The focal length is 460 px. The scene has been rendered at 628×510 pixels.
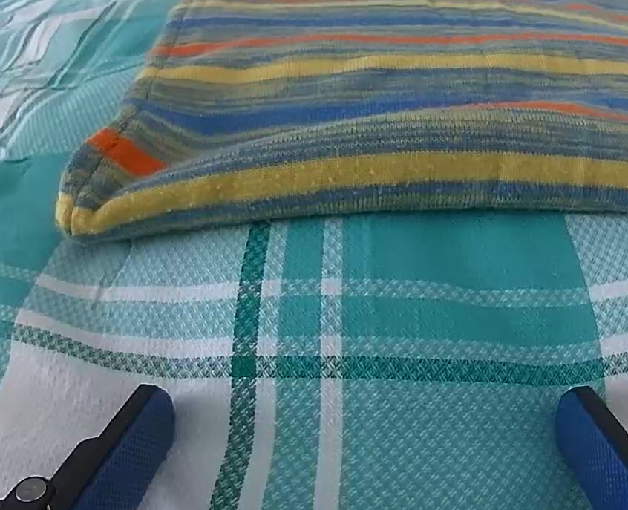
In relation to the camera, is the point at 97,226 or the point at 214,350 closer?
the point at 214,350

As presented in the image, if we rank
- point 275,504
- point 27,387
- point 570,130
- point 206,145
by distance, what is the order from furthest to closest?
point 206,145
point 570,130
point 27,387
point 275,504

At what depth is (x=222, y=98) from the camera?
172 millimetres

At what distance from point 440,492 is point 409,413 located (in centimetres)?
1.8

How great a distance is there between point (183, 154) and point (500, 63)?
0.441 feet

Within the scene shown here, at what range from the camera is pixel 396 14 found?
237 mm

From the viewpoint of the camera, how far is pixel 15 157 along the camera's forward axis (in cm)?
18.2

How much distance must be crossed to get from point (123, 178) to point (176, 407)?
3.18 inches

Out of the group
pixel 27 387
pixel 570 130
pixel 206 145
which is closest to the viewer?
pixel 27 387

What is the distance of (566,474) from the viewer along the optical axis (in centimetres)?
7.6

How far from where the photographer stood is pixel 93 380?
103mm

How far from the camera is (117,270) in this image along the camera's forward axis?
0.126 metres

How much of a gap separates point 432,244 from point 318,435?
59 millimetres

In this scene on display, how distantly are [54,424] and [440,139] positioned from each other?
131 mm

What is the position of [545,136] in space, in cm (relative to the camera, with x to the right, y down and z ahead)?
(7.1, -3.7, 12.6)

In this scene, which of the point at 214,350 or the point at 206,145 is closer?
the point at 214,350

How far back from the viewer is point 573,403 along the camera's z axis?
0.079m

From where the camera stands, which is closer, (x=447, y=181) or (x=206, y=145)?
(x=447, y=181)

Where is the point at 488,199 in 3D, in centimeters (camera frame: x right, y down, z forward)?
(5.0, -1.6, 12.5)

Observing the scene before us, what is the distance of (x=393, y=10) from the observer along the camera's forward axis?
0.795ft

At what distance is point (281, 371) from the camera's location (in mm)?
100

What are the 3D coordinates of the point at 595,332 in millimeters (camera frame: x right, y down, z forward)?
(68, 19, 95)

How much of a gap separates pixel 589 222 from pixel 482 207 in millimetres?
34
